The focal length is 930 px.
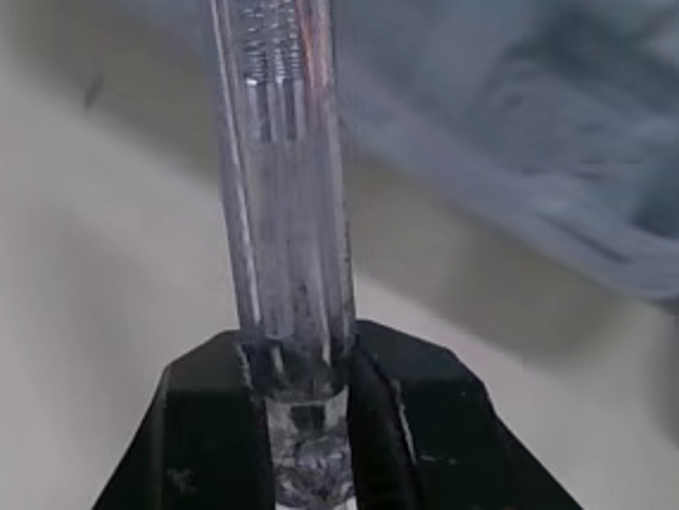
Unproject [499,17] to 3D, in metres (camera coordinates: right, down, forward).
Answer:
(0.024, -0.036, 0.148)

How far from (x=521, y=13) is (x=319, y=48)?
0.235 ft

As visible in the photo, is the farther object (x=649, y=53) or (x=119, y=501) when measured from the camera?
(x=649, y=53)

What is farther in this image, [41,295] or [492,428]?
[41,295]

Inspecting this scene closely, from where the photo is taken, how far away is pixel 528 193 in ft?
0.449

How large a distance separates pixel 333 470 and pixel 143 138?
69 millimetres

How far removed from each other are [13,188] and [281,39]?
0.072 meters

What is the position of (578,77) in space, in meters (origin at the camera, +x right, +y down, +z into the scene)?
(0.036, -0.027, 0.150)

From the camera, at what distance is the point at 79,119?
0.141 m

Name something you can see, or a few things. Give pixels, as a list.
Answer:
- clear-handled tester screwdriver [267,112]

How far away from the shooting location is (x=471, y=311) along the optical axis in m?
0.155

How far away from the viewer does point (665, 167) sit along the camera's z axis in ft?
0.483

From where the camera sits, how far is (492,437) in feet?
0.243

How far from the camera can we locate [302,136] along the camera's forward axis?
86 mm

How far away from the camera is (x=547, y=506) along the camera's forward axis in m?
0.069

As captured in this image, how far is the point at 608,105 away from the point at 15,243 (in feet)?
0.309

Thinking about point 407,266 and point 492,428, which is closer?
point 492,428

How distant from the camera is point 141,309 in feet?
0.470
